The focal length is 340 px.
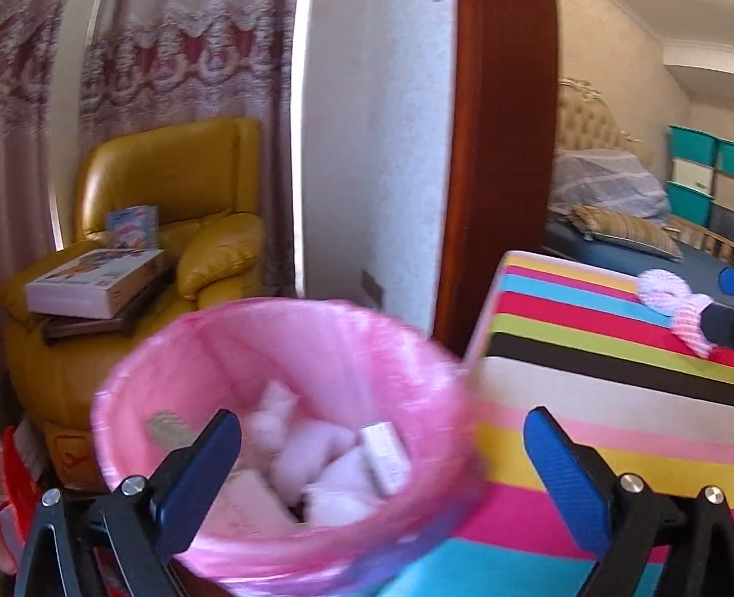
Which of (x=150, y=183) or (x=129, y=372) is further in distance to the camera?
(x=150, y=183)

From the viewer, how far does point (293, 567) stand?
110mm

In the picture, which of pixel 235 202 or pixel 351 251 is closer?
pixel 235 202

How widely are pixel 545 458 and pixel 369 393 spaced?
0.771 ft

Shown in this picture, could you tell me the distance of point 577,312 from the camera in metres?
0.37

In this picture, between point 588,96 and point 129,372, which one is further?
point 588,96

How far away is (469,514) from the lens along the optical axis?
0.515ft

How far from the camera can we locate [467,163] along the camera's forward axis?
2.124 feet

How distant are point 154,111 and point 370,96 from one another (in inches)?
40.96

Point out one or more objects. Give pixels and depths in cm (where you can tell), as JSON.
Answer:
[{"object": "yellow leather armchair", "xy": [173, 217], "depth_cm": 116.4}, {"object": "pink liner", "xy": [228, 362], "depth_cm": 30.9}, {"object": "boxed game", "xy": [95, 284], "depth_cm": 62.6}, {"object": "bed", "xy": [599, 249], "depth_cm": 119.2}, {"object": "small white box", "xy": [384, 455]}]

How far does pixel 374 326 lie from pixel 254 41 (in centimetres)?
161.0

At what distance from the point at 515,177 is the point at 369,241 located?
0.76m

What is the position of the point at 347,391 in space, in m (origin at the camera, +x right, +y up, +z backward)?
(-0.020, -0.092, -0.332)

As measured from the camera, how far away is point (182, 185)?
1.14 metres

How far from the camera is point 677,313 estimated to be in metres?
0.29

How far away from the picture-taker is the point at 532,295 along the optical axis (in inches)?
16.25

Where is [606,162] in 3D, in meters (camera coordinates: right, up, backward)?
(1.398, 0.831, -1.564)

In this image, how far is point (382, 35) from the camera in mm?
992
